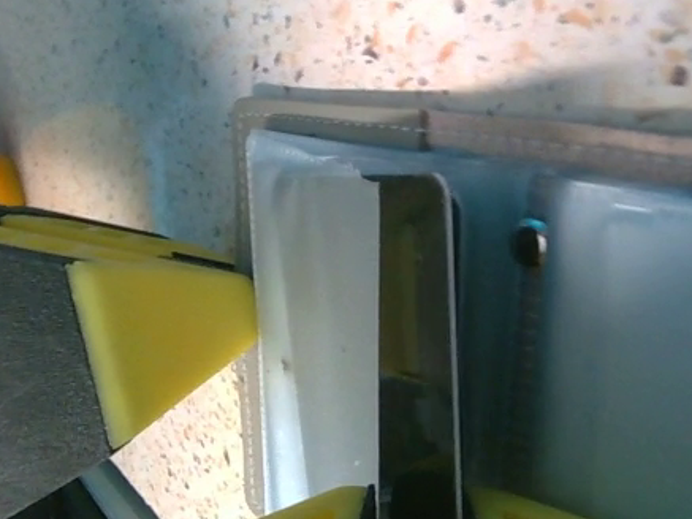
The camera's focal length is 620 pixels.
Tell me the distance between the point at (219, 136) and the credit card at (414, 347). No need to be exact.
Close to 95 millimeters.
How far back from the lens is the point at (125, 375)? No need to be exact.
Looks like 116 millimeters.
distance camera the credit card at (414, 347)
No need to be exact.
I'd estimate 83 millimeters.
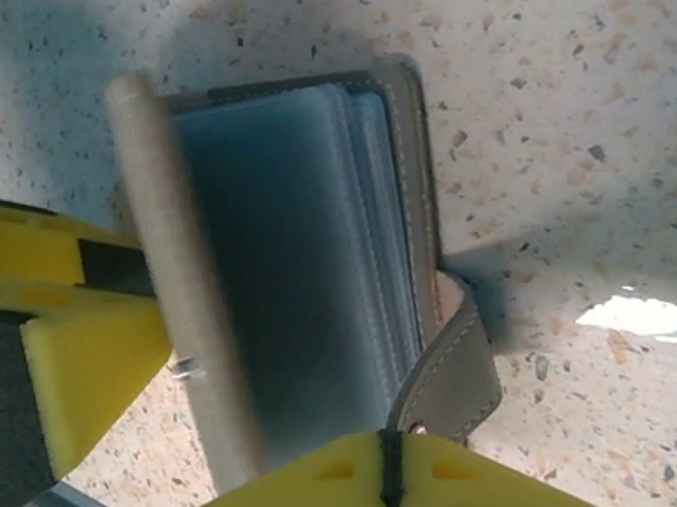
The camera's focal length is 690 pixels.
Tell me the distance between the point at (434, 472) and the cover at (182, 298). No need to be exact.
Close to 70 millimeters.
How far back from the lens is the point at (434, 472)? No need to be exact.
Looks like 81 millimeters.
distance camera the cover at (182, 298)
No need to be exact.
I'd estimate 135 millimeters.
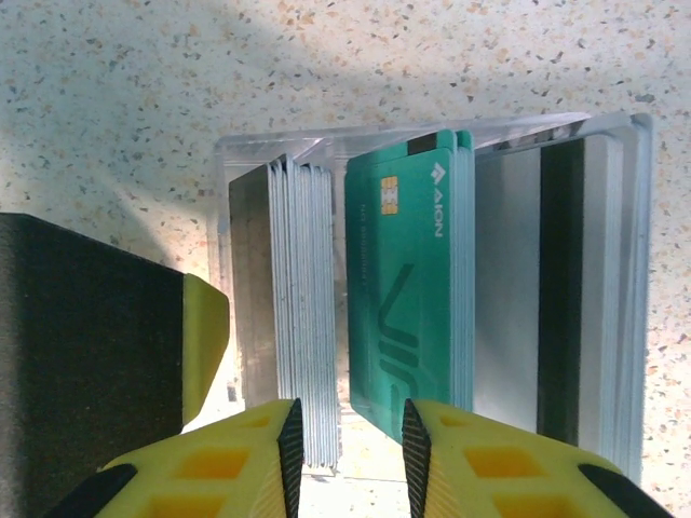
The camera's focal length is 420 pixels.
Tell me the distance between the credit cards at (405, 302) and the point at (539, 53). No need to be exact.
Close to 119 millimeters.
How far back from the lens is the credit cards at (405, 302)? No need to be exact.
Looks like 119 millimeters.
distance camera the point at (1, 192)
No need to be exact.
I'd estimate 168 millimeters.
